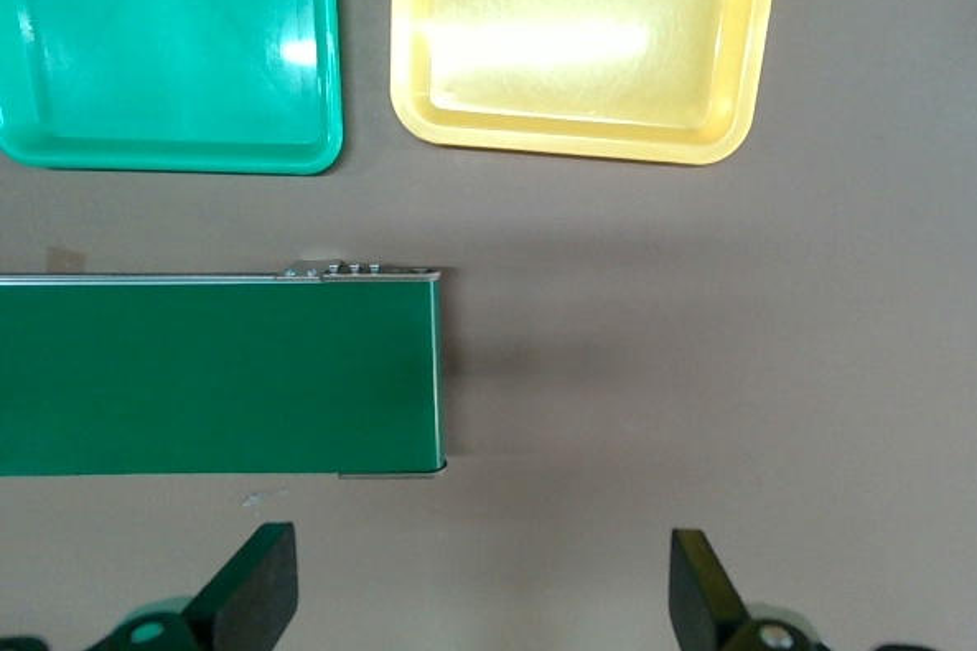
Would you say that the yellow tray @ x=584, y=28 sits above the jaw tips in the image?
yes
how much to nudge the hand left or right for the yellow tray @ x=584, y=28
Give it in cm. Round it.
5cm to the right
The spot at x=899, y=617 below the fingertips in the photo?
yes
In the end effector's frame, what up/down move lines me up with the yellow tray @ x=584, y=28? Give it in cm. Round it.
23cm up
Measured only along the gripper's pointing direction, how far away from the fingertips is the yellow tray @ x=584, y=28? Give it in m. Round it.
0.34m
